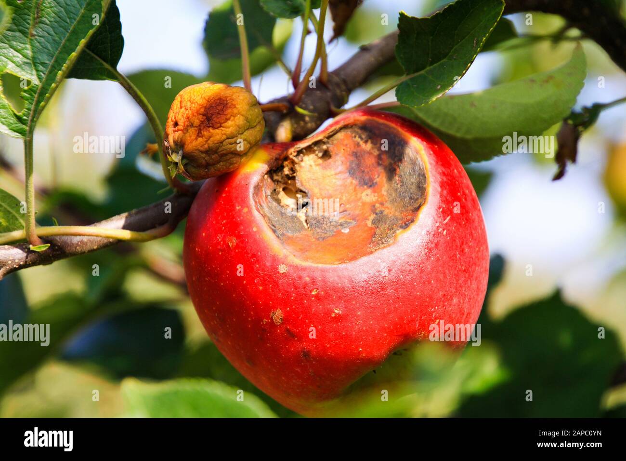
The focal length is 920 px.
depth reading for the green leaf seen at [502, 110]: 24.1 cm
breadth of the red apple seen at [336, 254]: 6.7 cm
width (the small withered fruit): 2.4 cm
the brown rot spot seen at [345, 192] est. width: 3.9 cm
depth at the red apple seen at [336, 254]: 20.4 cm
